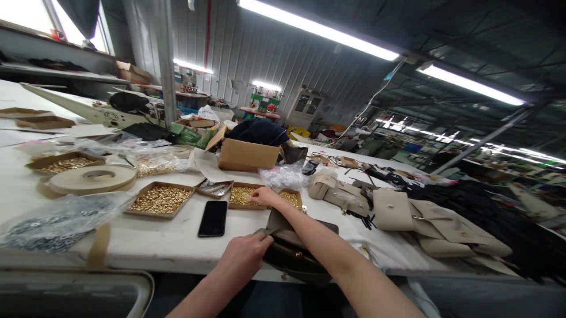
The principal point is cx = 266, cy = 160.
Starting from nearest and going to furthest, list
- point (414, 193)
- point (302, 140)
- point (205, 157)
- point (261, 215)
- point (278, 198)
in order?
1. point (278, 198)
2. point (261, 215)
3. point (205, 157)
4. point (414, 193)
5. point (302, 140)

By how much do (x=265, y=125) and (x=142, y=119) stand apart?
2.911 ft

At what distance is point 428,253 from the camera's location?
0.60 metres

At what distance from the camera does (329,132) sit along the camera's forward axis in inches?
211.92

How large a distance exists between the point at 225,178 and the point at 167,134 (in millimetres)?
576

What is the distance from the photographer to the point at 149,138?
843 mm

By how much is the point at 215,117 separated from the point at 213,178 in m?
0.95

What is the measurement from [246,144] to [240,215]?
1.380 ft

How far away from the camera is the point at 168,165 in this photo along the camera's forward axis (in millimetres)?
697

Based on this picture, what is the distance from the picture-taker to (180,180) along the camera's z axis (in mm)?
619

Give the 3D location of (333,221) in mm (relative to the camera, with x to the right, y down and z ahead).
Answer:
(317, 387, 659)

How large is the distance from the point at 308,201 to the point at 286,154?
0.39m

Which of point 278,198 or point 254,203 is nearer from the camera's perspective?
point 278,198

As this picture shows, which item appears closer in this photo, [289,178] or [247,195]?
[247,195]

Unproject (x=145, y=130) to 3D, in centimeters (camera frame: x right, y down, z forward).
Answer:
(-78.8, -25.9, 90.4)

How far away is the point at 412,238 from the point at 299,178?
681 millimetres

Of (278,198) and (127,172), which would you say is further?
(127,172)

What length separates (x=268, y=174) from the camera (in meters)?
0.75

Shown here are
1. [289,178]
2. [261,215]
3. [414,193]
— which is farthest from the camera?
[414,193]

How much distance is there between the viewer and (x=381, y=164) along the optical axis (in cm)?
190.0

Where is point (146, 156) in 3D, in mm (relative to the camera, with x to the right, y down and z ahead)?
(-644, -28, 743)

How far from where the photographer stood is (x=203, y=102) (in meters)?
4.88

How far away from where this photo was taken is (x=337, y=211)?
71.6 centimetres
